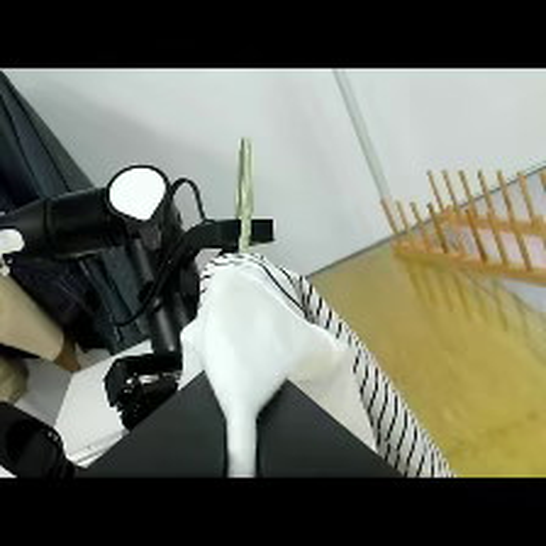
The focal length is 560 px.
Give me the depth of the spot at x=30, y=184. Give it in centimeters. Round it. From the lens, the spot at x=30, y=184 is about 115 cm away.
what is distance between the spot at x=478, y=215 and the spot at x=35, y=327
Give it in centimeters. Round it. The spot at x=478, y=215 and the spot at x=35, y=327 sit about 93 cm from each other.
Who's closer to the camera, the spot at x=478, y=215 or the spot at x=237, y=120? In the comparison between the spot at x=478, y=215 and the spot at x=237, y=120, the closer to the camera is the spot at x=478, y=215.
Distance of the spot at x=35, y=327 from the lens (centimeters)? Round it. The range from the camera to the spot at x=35, y=327 is 124 cm.
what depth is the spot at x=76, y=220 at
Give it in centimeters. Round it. The camera's distance to the spot at x=76, y=220 comes out to 60 cm.
